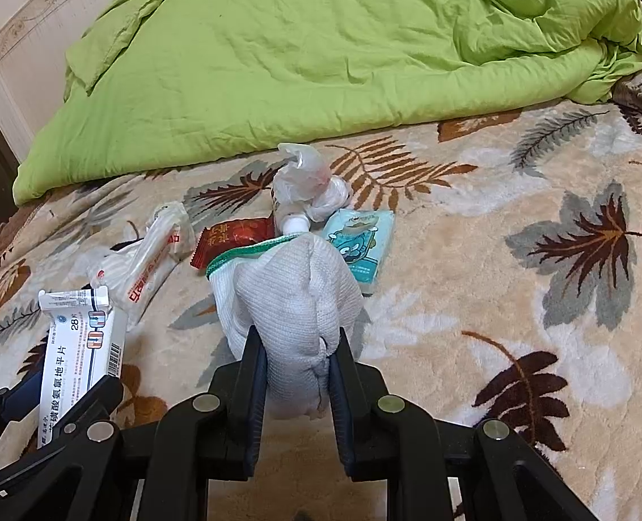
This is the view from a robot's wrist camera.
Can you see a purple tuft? no
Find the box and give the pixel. (77, 352)
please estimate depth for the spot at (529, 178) Its depth is about 0.290 meters.
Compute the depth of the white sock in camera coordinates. It's roughly 0.101 meters from the lens.
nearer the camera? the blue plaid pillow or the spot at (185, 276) I can't spot any blue plaid pillow.
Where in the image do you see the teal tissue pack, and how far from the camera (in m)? (360, 245), 0.255 meters
